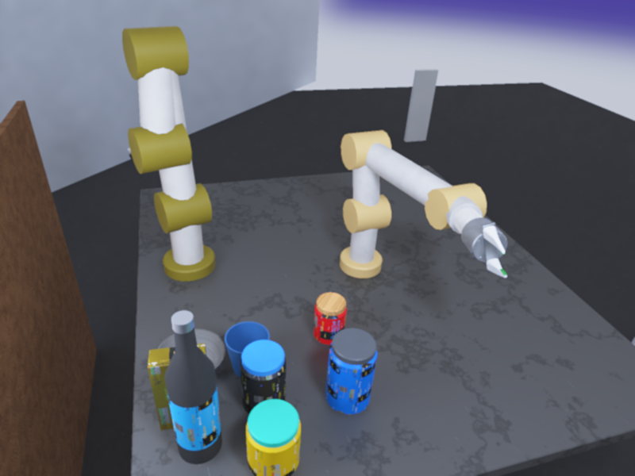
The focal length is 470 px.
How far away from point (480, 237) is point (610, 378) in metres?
0.496

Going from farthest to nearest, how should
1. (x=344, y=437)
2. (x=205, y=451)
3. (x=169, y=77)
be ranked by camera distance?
(x=169, y=77) > (x=344, y=437) > (x=205, y=451)

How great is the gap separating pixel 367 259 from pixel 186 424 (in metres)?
0.658

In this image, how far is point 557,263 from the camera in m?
2.631

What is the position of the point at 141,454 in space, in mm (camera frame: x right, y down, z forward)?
(-304, 374, 815)

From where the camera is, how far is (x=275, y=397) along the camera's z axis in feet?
2.817

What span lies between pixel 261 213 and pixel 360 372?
0.803 metres

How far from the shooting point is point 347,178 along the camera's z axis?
1774 millimetres

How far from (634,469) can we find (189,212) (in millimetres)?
1701

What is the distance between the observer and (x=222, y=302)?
1153 millimetres

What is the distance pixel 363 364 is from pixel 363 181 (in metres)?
0.485

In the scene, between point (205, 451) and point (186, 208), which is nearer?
point (205, 451)

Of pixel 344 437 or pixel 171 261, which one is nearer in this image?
pixel 344 437

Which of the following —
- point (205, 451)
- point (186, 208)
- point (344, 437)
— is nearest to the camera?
point (205, 451)

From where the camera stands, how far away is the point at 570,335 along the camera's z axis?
111.8 cm

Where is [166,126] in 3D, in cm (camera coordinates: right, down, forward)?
(-32.9, -24.3, 102.8)

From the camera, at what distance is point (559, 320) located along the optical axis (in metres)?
1.159

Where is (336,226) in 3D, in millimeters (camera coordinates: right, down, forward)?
(61, -36, 1479)

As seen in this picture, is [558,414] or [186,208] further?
[186,208]

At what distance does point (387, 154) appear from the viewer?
1.093m

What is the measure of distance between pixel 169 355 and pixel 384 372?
44.9 cm

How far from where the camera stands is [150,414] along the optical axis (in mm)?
882

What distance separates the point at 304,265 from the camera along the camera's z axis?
129.8cm
